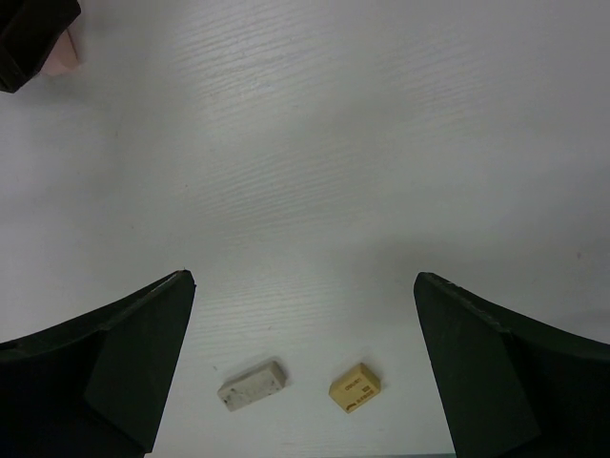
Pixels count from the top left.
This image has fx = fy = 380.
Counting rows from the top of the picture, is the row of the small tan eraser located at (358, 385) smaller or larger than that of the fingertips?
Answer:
larger
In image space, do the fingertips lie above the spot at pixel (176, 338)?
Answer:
yep
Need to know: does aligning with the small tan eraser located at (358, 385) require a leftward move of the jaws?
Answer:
nope
